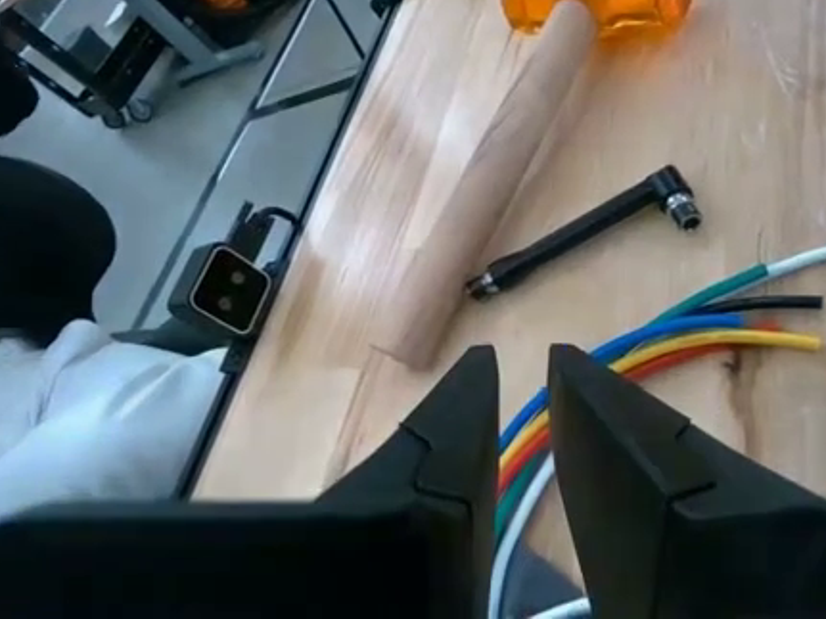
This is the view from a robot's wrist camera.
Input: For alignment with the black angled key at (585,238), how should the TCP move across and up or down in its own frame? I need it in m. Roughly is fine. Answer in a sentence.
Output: The alignment correction needed for the black angled key at (585,238) in gripper coordinates is 0.05 m to the right and 0.03 m down.
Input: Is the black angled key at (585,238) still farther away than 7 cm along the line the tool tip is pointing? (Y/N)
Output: Y
